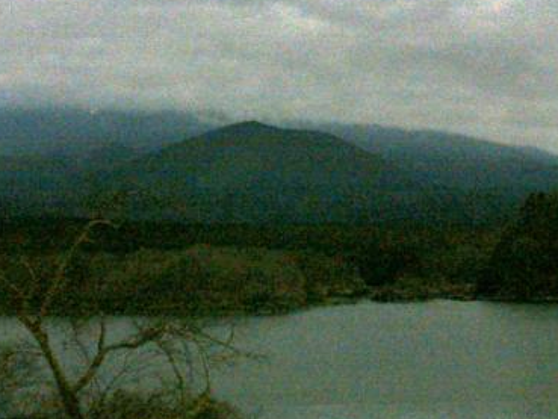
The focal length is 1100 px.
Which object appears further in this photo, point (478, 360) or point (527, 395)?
point (478, 360)

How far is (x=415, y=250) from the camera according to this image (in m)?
75.0

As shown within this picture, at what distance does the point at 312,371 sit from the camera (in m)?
38.9

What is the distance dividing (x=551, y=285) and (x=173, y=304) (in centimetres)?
5930

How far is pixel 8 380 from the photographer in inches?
191

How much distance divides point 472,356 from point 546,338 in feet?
22.5

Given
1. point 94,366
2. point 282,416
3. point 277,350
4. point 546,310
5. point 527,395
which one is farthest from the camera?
point 546,310

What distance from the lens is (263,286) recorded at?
55621mm

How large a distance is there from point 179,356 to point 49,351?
522 millimetres

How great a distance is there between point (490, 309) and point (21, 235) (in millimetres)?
35850

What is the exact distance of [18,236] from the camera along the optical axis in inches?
1128

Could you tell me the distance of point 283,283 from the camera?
191 feet

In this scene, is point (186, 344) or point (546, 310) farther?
point (546, 310)

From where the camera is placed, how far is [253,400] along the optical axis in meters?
31.5

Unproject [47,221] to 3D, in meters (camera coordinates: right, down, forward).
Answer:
(-7.59, 0.40, 36.03)

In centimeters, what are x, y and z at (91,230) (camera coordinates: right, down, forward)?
(-70, 8, 408)

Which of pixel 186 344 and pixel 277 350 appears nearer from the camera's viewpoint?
pixel 186 344

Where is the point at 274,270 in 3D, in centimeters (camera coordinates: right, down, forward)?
(-24, 326, 5921)

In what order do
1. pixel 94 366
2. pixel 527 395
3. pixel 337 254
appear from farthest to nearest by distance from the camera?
pixel 337 254 → pixel 527 395 → pixel 94 366

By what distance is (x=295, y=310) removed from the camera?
57196 millimetres

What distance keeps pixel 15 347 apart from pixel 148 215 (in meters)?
1.78

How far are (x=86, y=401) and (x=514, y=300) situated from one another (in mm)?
64186

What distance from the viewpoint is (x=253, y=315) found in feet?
165
